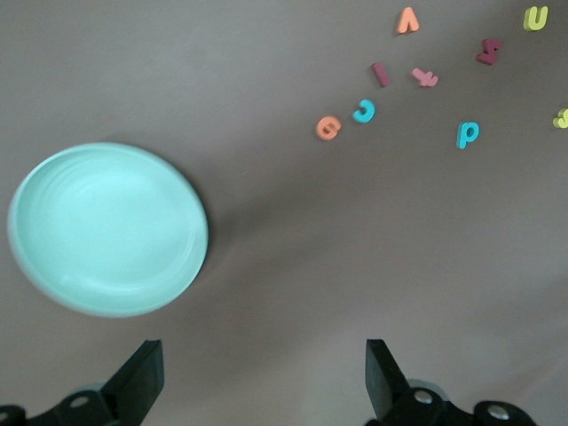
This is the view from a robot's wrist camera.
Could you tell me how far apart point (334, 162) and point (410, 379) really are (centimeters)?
37 centimeters.
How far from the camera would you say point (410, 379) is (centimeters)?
53 centimeters.
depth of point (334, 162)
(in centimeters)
42 centimeters.
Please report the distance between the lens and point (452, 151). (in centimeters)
44 centimeters.
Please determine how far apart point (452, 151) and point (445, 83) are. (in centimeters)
8 centimeters.
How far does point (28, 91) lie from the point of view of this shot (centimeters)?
34 centimeters.
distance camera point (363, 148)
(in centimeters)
42 centimeters.
